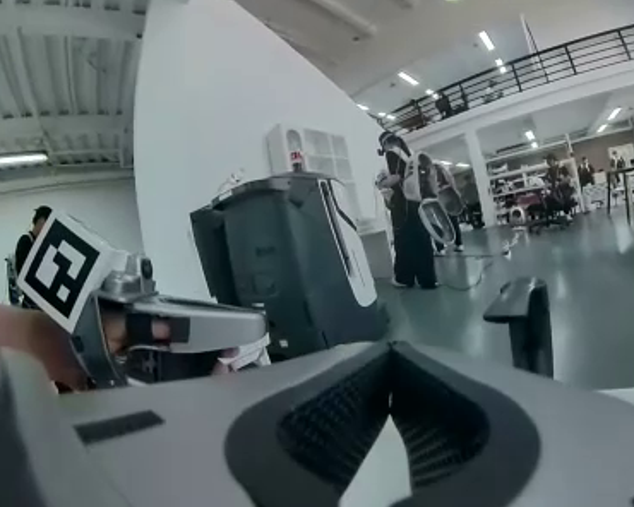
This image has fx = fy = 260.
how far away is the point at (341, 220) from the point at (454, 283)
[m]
1.35

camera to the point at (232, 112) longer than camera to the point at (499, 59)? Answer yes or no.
No.

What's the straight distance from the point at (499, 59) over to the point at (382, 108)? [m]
3.74

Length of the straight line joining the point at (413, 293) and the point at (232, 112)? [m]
2.40

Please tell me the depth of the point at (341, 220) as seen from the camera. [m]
1.43

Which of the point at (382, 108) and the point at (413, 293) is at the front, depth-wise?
point at (413, 293)

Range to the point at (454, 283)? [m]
2.09

